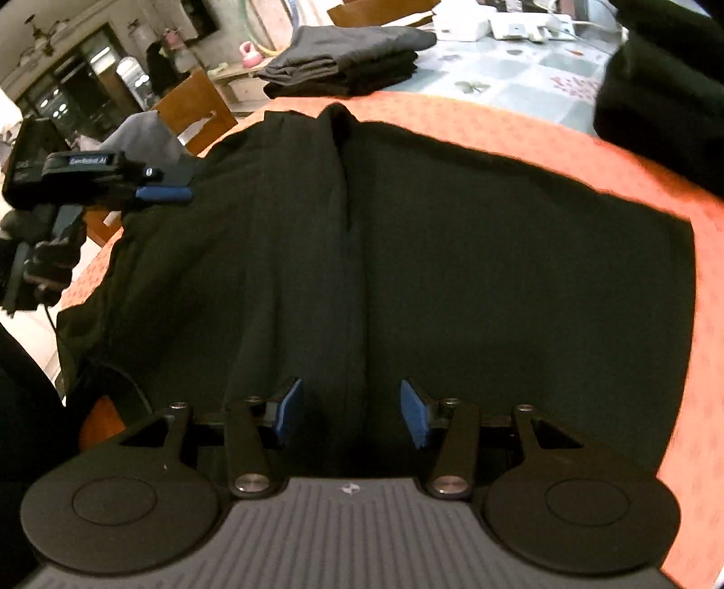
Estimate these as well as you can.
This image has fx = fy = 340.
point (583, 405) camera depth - 14 centimeters
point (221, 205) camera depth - 35 centimeters
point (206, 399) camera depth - 20 centimeters
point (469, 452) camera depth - 7 centimeters
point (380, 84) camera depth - 43 centimeters
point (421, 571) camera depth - 4 centimeters
